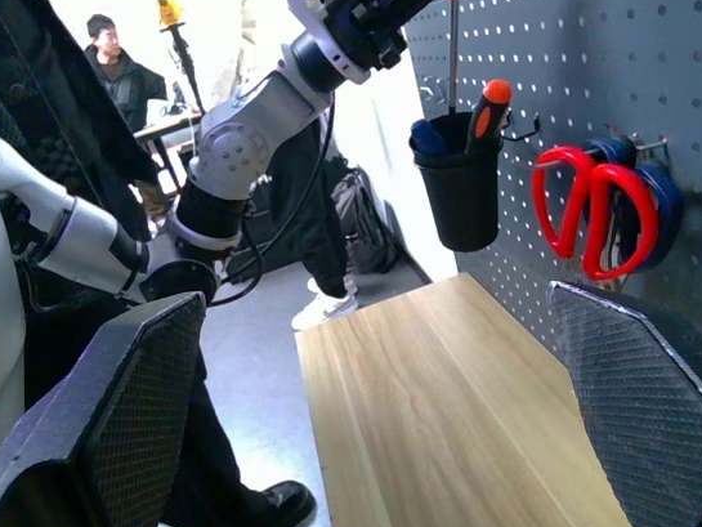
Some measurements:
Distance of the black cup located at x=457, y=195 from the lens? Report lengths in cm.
45.1

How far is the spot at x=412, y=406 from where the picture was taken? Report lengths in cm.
56.3

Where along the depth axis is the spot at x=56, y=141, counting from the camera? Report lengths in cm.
61.6

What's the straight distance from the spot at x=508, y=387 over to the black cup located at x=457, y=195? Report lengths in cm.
23.0

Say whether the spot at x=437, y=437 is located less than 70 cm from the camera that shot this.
Yes

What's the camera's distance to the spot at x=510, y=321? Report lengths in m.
0.660

